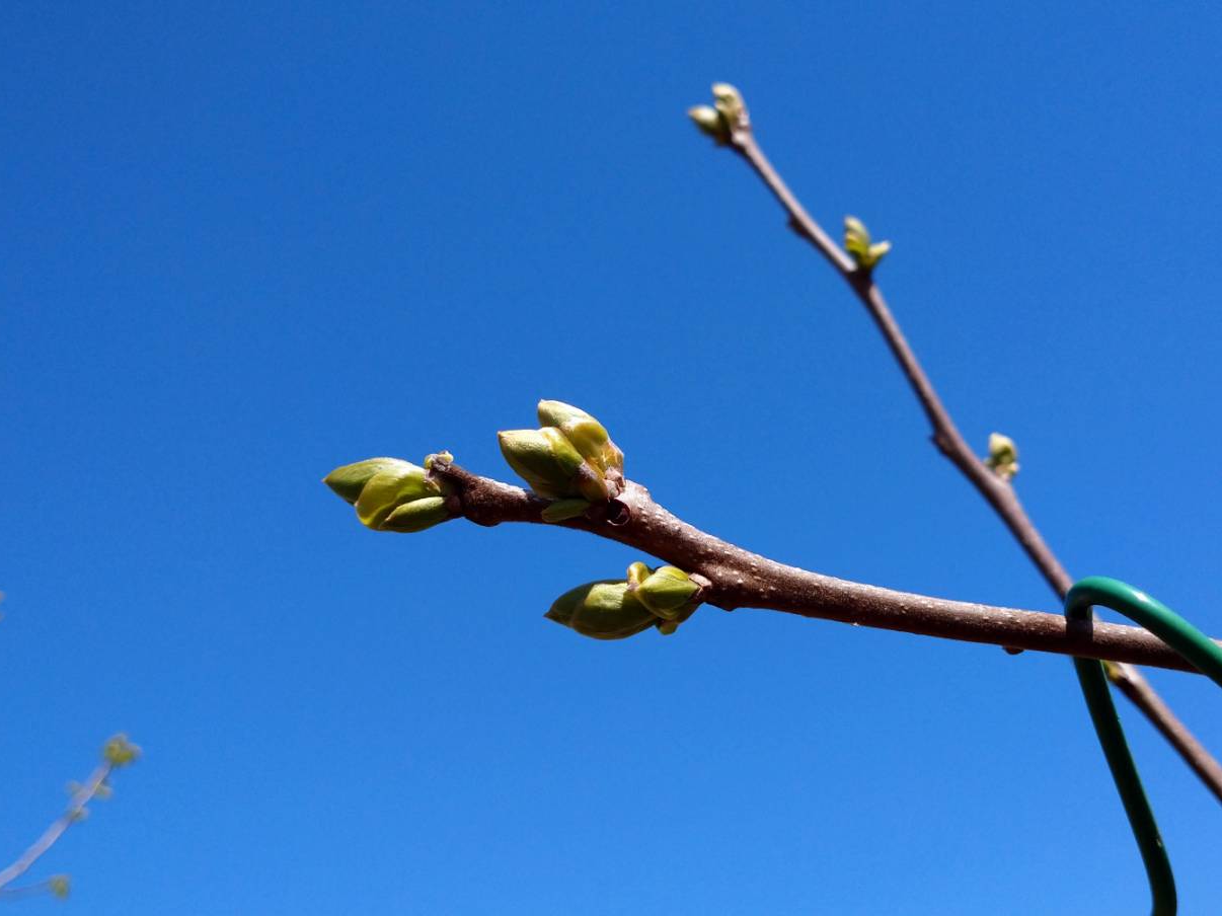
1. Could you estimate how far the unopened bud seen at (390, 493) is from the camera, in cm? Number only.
12.8
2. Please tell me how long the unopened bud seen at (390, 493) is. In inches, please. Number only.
0.5
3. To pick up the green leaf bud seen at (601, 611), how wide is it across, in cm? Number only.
0.6
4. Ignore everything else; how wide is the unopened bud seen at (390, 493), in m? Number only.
0.008
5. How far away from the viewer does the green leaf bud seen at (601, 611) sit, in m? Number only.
0.121
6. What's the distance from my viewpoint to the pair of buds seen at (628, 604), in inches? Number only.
4.7
